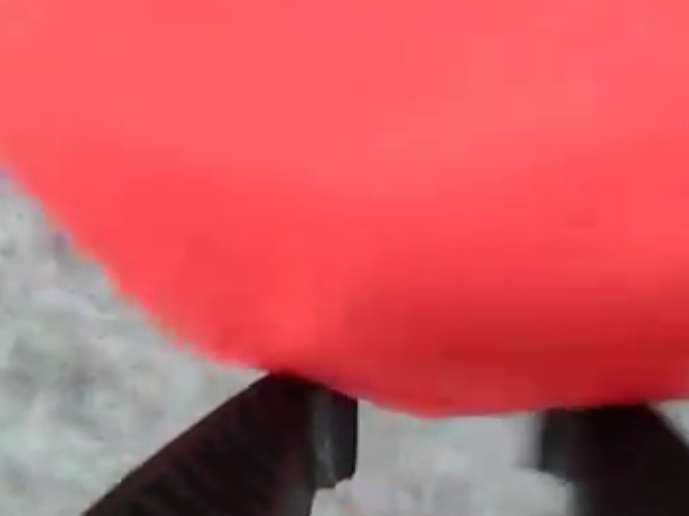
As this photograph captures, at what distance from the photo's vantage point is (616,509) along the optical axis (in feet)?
0.311

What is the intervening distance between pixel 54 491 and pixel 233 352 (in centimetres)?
5.9

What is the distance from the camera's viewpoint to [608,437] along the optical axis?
108 millimetres

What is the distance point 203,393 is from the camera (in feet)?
0.460

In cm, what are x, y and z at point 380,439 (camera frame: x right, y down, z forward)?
(0.6, 2.8, 13.8)

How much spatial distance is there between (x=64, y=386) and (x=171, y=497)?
54 mm

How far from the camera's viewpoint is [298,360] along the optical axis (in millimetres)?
126

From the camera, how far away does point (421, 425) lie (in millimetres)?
134

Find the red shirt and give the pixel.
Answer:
(429, 52)

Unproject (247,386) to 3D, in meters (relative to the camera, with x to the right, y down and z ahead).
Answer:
(-0.014, 0.019, 0.133)

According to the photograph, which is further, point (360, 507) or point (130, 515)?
point (360, 507)

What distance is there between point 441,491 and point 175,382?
0.045 meters

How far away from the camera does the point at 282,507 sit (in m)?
0.104

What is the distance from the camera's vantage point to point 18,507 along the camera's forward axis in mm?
172

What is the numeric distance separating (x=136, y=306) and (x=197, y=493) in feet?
0.121

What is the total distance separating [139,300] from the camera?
0.129 metres
